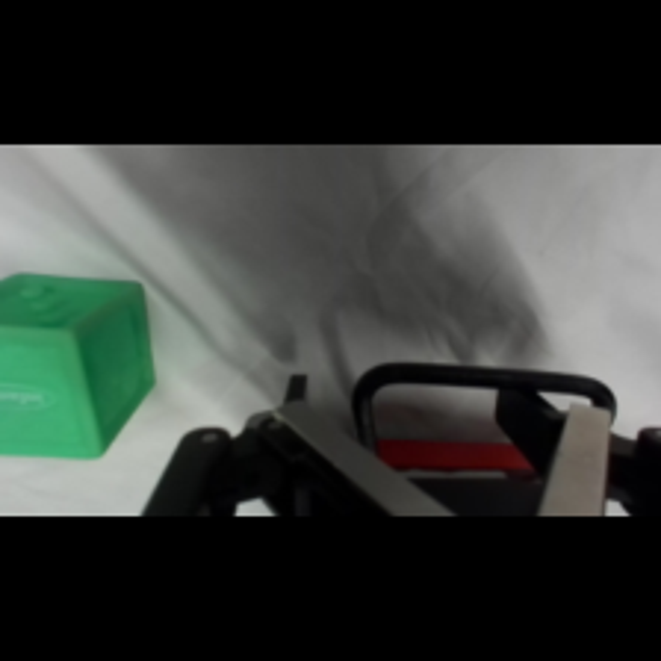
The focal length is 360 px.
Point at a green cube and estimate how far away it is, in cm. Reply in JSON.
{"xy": [66, 367], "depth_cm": 12.0}
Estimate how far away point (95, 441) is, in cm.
13.3
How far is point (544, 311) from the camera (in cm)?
16.4
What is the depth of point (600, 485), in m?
0.08
